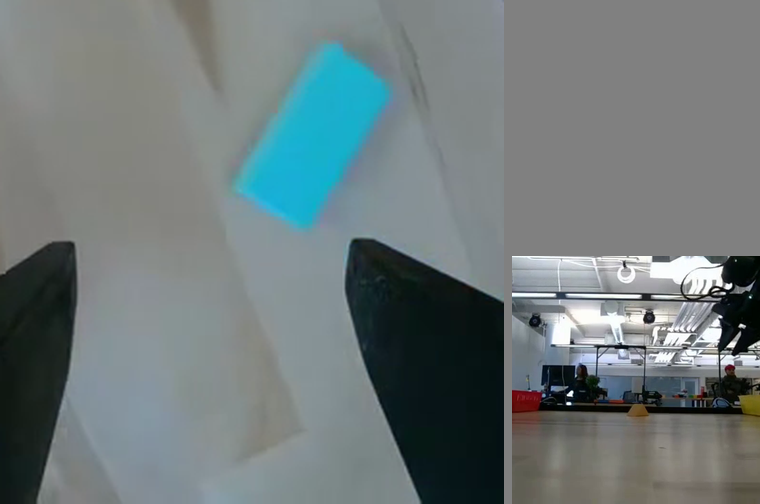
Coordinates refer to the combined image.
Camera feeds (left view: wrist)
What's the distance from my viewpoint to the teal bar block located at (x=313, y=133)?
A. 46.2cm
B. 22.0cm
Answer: B
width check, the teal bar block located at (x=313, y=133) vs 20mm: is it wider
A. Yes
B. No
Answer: A
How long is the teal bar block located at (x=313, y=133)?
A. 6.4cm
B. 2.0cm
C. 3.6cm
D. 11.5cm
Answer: A
